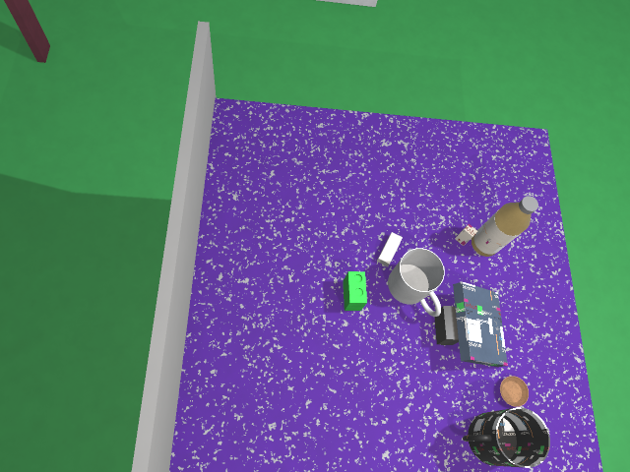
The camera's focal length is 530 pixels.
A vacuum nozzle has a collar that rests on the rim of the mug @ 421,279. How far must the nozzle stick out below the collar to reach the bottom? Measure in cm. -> About 8.7cm
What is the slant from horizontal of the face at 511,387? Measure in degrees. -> About 1°
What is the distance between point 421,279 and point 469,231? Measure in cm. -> About 13.6cm
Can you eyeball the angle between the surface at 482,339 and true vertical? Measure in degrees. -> About 57°
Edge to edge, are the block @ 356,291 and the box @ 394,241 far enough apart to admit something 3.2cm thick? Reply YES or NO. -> YES
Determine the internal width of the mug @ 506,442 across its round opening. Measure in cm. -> About 8.7cm
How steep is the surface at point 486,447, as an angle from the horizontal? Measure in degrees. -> About 90°
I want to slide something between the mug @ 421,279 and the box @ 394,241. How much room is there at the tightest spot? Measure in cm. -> About 1.2cm
